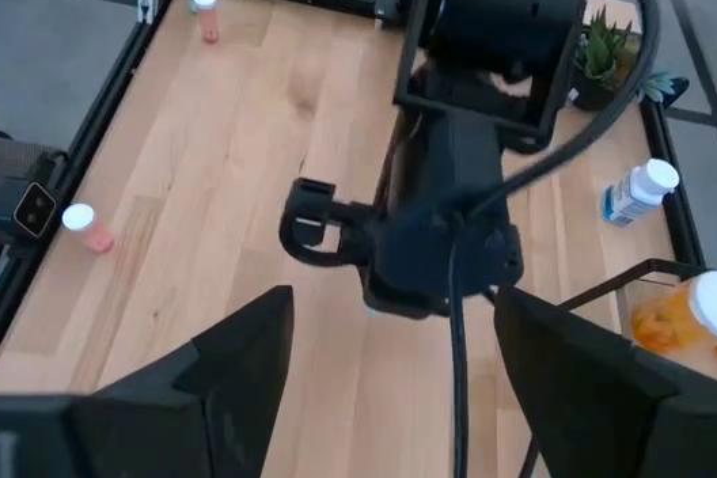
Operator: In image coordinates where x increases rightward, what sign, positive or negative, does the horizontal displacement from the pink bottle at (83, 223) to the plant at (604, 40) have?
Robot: Positive.
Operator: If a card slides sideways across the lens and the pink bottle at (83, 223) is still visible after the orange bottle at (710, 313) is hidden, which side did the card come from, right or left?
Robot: Right.
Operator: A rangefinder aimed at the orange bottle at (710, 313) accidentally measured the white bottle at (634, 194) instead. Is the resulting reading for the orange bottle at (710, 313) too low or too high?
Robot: Too high.
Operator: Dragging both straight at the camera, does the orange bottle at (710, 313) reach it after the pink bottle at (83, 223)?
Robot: No.
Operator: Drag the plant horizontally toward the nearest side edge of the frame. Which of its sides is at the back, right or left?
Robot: Left.
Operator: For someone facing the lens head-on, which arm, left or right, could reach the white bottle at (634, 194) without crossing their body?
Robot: Left.
